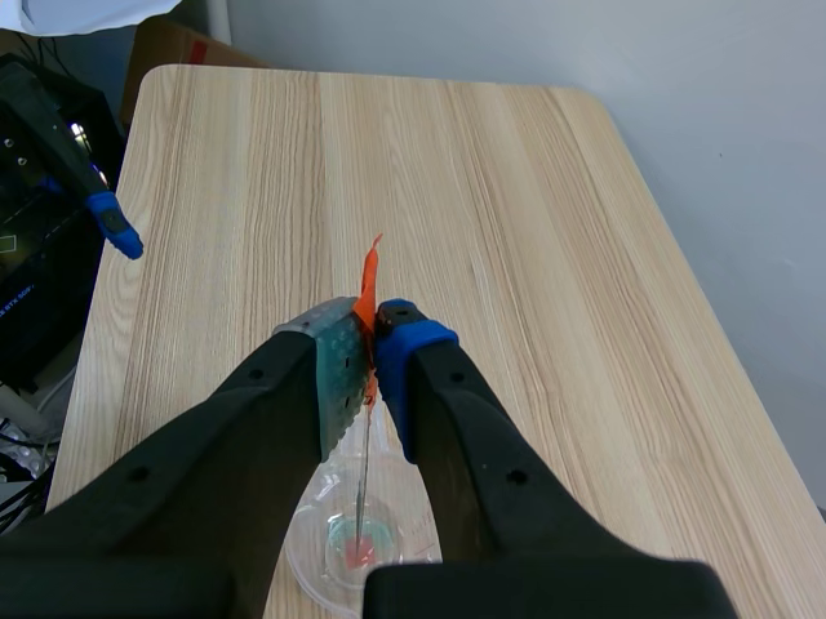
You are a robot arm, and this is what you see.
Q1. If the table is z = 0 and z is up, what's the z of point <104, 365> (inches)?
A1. 0.0 in

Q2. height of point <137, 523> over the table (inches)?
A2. 13.1 in

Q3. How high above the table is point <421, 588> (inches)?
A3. 13.7 in

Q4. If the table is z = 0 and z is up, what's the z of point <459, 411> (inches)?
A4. 12.7 in

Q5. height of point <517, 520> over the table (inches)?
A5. 13.2 in

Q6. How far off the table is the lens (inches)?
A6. 15.6 in

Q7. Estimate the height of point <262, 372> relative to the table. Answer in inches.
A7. 12.2 in

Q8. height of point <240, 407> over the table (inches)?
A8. 12.5 in

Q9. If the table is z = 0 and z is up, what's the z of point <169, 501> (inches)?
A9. 12.9 in

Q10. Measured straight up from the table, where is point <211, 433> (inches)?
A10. 12.7 in

